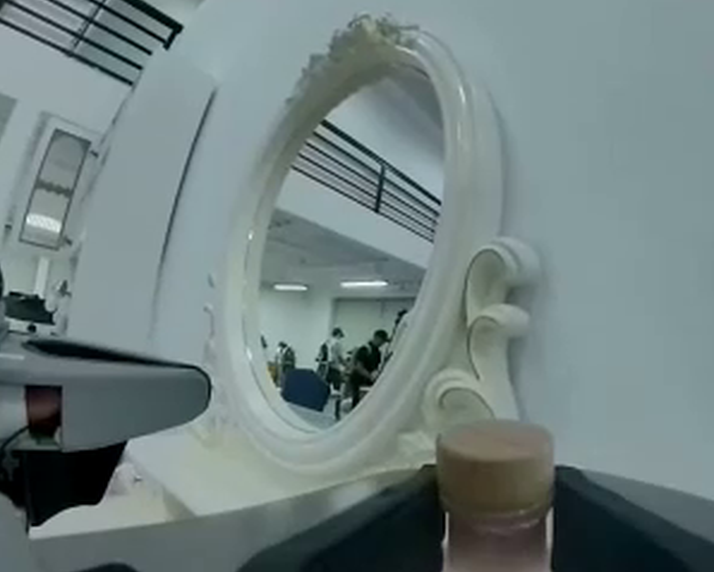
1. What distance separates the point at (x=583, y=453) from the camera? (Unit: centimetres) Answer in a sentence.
The range from the camera to the point at (x=583, y=453) is 25.2 centimetres.
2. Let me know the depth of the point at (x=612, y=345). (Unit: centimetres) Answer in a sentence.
The point at (x=612, y=345) is at a depth of 25.4 centimetres.
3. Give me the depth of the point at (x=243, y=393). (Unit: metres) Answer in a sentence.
The distance between the lens and the point at (x=243, y=393) is 0.578 metres.
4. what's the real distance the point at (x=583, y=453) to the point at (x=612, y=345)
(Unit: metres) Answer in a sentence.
A straight line from the point at (x=583, y=453) to the point at (x=612, y=345) would be 0.101 metres long.
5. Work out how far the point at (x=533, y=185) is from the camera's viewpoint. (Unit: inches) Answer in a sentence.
Relative to the camera, the point at (x=533, y=185) sits at a depth of 13.3 inches.
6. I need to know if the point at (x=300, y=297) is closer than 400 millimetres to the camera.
no
